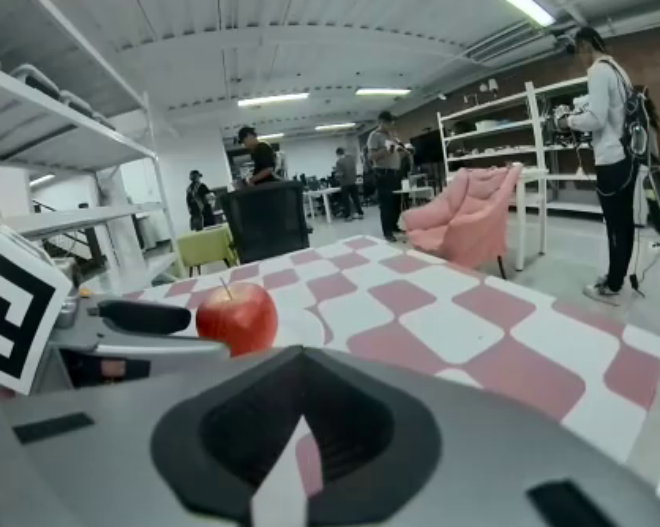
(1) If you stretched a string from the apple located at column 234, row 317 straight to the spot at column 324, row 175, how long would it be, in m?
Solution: 5.72 m
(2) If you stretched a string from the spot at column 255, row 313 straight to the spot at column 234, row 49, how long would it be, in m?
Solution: 3.56 m
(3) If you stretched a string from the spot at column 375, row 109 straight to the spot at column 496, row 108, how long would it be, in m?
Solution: 2.80 m
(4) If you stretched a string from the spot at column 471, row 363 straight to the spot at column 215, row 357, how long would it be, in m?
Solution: 0.21 m
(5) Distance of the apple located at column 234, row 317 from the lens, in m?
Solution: 0.21 m
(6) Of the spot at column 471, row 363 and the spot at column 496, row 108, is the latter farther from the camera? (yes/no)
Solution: yes
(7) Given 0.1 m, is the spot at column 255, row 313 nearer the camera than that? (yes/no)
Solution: no
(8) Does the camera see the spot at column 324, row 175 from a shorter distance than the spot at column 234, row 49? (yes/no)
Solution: no
